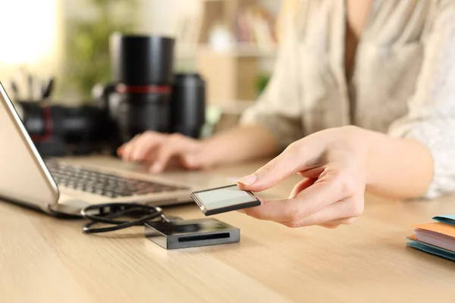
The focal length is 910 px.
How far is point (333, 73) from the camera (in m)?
1.162
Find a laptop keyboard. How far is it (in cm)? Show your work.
Pixel: (104, 181)
Opposite edges: (51, 173), (187, 188)
Apparent size = √((187 − 51)² + (188 − 173)²) = 137 px
True size ≈ 13.5 cm
Distance from the camera = focal length × true size ÷ apparent size = 910 × 13.5 ÷ 137 = 89.7 cm
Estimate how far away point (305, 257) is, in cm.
70.6
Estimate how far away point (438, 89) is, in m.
0.919
